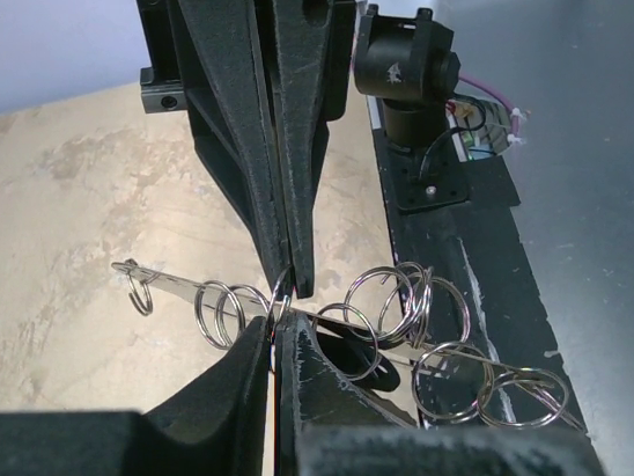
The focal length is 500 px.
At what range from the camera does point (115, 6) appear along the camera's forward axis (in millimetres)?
696

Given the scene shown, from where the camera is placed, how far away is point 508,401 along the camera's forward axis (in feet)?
1.210

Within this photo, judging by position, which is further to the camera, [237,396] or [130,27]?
[130,27]

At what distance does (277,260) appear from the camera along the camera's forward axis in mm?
144

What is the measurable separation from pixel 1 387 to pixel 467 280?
0.452 m

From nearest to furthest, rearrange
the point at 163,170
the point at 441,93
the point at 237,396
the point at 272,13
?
the point at 237,396 < the point at 272,13 < the point at 441,93 < the point at 163,170

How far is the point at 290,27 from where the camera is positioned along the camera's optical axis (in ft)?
0.436

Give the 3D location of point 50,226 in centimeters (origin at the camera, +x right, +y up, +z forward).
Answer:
(-32.4, 1.4, 59.4)

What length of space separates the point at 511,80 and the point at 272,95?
503 mm

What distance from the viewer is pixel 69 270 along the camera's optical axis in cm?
54.4

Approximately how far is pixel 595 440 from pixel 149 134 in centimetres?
58.8

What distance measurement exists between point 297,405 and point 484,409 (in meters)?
0.327

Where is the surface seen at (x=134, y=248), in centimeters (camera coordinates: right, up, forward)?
(-20.1, -1.1, 54.3)

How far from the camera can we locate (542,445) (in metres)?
0.033

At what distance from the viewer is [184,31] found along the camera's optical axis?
0.488 ft

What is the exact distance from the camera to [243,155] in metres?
0.139

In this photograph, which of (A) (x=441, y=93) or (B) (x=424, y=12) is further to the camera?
(A) (x=441, y=93)

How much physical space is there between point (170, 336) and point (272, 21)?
385 mm

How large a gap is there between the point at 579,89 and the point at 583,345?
0.296 meters

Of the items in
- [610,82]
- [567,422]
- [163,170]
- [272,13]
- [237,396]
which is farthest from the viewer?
[163,170]

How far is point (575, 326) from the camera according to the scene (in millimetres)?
390

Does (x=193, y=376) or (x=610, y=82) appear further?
(x=610, y=82)

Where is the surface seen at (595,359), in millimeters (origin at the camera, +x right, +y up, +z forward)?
(208, -91, 372)
